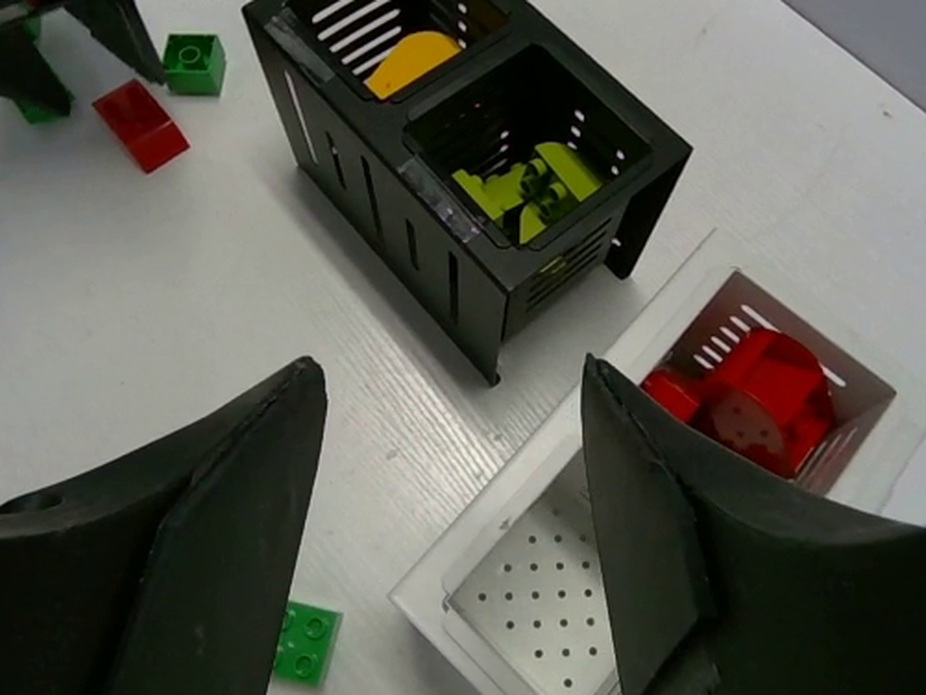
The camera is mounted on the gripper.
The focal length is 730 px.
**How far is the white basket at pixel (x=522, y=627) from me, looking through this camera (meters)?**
Depth: 0.326 meters.

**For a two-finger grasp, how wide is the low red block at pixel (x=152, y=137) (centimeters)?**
That'd be about 3.1 centimeters.

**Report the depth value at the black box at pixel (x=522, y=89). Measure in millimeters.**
350 millimeters or so.

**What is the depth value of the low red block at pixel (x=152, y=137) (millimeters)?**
Somewhere near 436 millimeters.

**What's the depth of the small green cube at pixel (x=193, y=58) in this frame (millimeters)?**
I'd say 464 millimeters.

